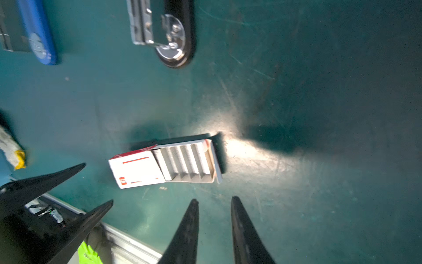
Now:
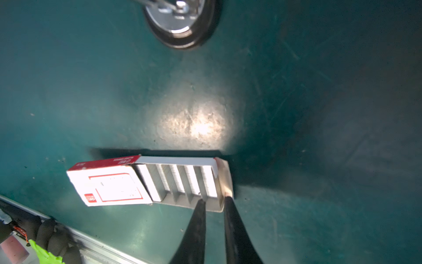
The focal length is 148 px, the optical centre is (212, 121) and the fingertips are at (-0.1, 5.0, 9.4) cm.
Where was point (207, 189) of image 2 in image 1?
[202, 167]
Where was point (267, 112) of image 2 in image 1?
[232, 100]
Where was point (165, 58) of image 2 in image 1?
[169, 74]
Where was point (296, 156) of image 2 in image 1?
[256, 130]
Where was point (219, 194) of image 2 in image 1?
[210, 167]
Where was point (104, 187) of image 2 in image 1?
[132, 170]
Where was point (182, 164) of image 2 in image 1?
[183, 144]
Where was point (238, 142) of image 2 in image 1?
[218, 125]
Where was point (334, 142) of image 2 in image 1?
[277, 115]
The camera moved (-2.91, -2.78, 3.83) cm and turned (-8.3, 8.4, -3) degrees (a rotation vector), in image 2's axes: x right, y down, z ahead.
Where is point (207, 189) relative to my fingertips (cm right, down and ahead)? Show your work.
In image 1: (202, 167)
Lens distortion: small
Corrected for the turn = (202, 167) rotated by (8.3, -8.4, 3) degrees = (179, 144)
Disparity in y = 144 − 189 = -45 px
Pixels from centre = 144 − 121 = 23 px
Depth = (focal length × move down − pixels from centre × move ahead) ÷ disparity = (148 × (-2.78) − 23 × 3.83) ÷ (-45) = (-411.44 − 88.09) ÷ (-45) = -499.53 ÷ (-45) = 11.1 cm
Right of the camera ≈ -0.3 cm
Down from the camera ≈ 4.8 cm
Offset = (right, down, depth) − fingertips = (-0.3, 4.8, 11.1) − (-0.1, 5.0, 9.4) = (-0.2, -0.2, 1.7) cm
Between the fingers? no
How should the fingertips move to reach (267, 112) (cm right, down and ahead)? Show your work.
In image 1: (232, 100)
Lens distortion: small
Corrected for the turn = (232, 100) rotated by (8.3, -8.4, 3) degrees = (212, 78)
Disparity in x = 212 − 267 = -55 px
Pixels from centre = 212 − 212 = 0 px
Depth = (focal length × move right − pixels from centre × move ahead) ÷ disparity = (148 × (-2.91) − 0 × 3.83) ÷ (-55) = (-430.68 − 0) ÷ (-55) = -430.68 ÷ (-55) = 7.8 cm
Right of the camera = (x − centre x) × depth ÷ focal length = (267 − 212) × 7.8 ÷ 148 = 2.9 cm
Down from the camera = (y − centre y) × depth ÷ focal length = (112 − 121) × 7.8 ÷ 148 = -0.5 cm
Offset = (right, down, depth) − fingertips = (2.9, -0.5, 7.8) − (-0.1, 5.0, 9.4) = (3.0, -5.5, -1.6) cm
Between the fingers? no
